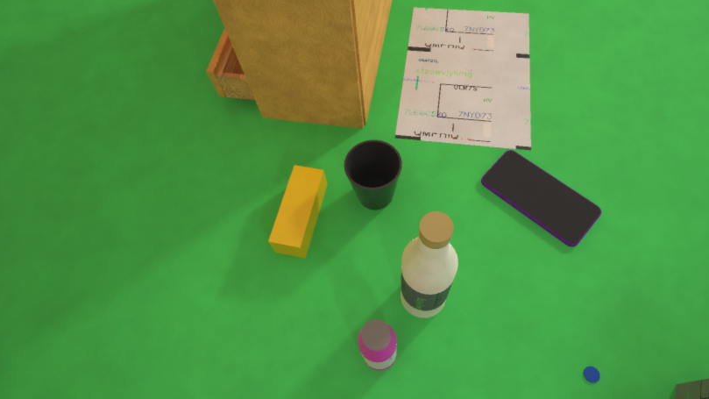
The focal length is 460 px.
**Next: the spot at pixel <358, 110> or the bottle located at <378, 345>, which is closer to the camera?**
The bottle located at <378, 345>

**I need to know which is nearer the camera, the block located at <299, 211> or the spot at pixel <14, 146>.**
The block located at <299, 211>

**Can you tell how far the cup located at <373, 172> is from the camera? Roughly is fine.**
686 millimeters

**Say the depth of the spot at pixel <546, 377>. Roughly is fine.**
559 millimeters

**the depth at the spot at pixel <225, 64>? Roughly is fine.**
742 millimeters

